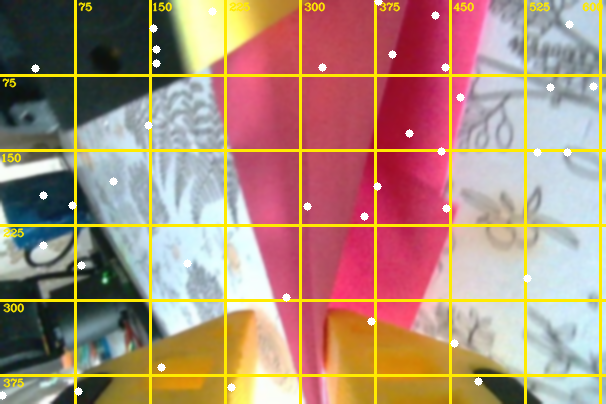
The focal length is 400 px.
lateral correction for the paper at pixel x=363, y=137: right
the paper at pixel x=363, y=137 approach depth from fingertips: 16 millimeters
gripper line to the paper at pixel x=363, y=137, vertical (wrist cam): 42 millimeters up
